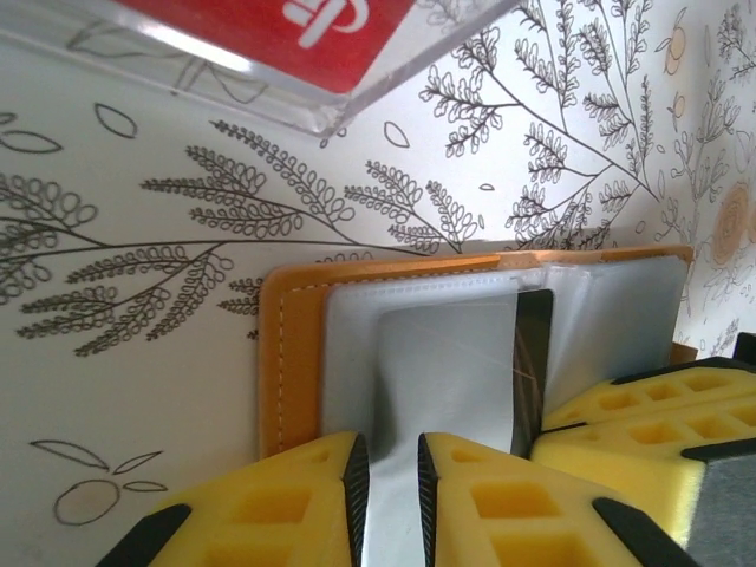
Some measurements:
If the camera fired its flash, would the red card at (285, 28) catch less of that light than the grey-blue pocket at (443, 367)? no
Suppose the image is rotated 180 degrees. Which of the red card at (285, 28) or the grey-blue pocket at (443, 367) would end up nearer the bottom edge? the red card
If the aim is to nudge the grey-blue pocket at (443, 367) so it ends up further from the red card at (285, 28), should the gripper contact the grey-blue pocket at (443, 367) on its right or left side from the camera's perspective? left
